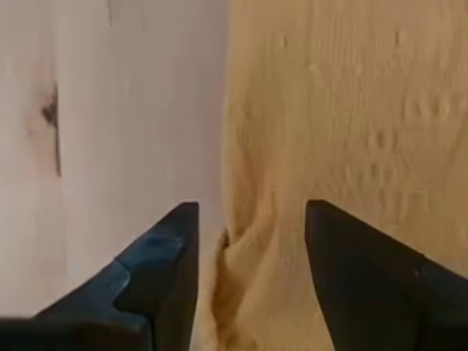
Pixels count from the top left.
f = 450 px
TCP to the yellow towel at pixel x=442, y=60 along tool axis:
6 centimetres
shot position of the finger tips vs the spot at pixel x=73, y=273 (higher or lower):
higher
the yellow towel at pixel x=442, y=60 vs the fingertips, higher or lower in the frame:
higher
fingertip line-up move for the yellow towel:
right: 7 centimetres, then up: 3 centimetres
